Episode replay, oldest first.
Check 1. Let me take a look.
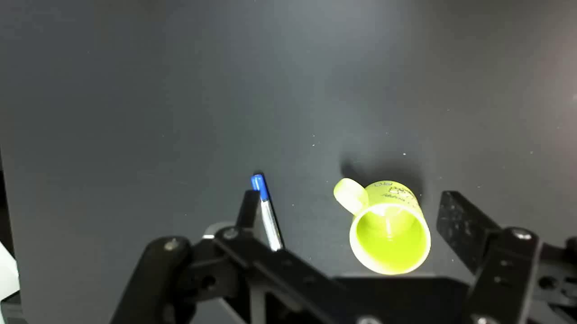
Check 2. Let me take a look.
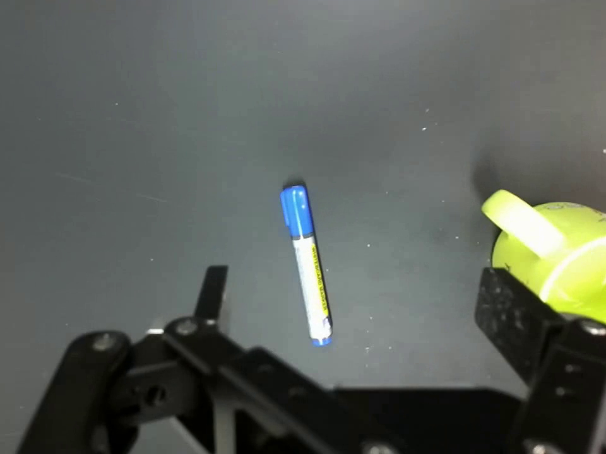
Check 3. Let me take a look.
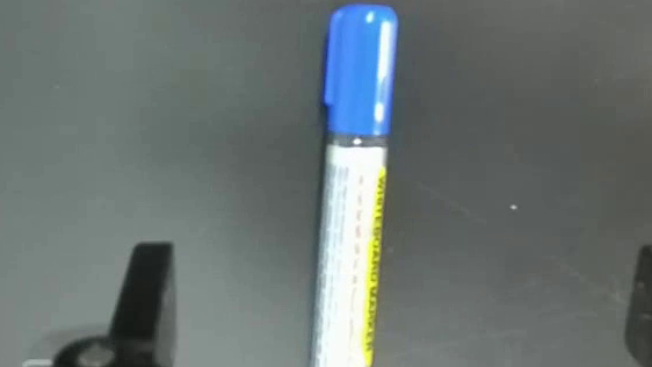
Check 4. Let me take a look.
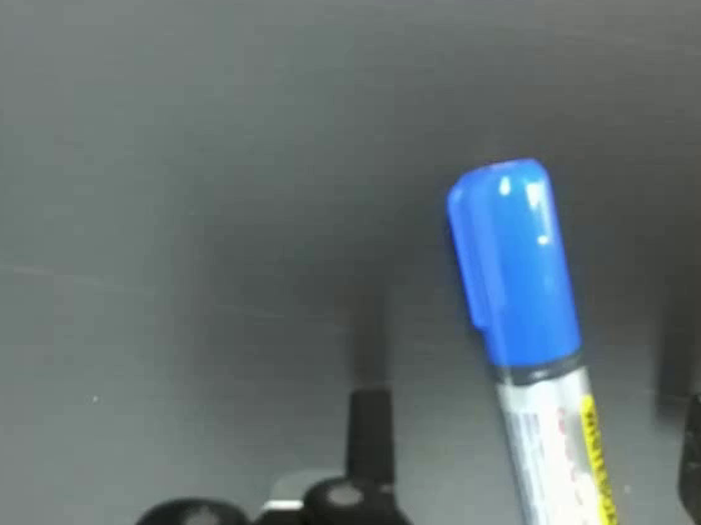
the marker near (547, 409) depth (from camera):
7 in.
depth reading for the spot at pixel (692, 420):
6 in.
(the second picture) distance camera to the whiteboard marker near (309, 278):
14 in.
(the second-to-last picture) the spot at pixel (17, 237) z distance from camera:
10 in.
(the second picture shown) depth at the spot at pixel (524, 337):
5 in.
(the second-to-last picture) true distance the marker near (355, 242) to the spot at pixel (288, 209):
1 in.
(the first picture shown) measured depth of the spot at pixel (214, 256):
4 in.
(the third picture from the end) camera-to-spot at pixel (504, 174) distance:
14 in.
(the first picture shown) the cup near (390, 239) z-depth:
17 in.
